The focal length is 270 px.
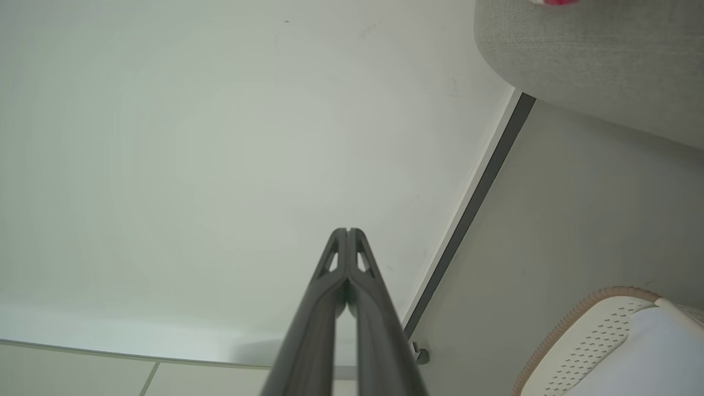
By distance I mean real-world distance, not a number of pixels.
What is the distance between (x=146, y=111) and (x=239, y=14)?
0.994ft

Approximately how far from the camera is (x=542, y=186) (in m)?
0.588

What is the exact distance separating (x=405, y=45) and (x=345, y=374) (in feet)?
3.277

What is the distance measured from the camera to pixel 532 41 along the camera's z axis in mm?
247

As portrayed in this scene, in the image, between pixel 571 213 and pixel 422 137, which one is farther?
pixel 422 137

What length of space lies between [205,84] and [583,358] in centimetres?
85.4

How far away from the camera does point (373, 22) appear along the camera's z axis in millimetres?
530

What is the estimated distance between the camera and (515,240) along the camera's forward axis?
64.3cm

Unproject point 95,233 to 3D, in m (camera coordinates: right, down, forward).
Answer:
(-0.738, 0.036, 0.753)

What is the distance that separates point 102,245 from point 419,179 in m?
0.946

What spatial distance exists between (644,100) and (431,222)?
25.01 inches

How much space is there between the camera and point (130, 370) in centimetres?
80.6

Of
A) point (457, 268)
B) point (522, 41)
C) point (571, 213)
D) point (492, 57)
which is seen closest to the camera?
point (522, 41)

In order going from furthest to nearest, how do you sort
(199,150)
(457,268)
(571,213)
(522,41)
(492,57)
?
(457,268) > (199,150) > (571,213) > (492,57) > (522,41)

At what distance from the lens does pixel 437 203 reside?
30.55 inches

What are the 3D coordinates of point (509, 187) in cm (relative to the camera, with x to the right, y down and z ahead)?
(41.0, -8.6, 68.6)

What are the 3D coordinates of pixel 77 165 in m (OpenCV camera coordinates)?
(-0.681, -0.138, 0.641)

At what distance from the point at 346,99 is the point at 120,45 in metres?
0.474

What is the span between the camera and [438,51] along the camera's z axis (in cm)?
56.5

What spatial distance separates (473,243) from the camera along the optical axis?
801mm

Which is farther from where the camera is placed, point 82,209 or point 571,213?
point 82,209

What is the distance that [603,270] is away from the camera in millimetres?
440

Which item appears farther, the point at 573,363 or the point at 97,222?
the point at 97,222
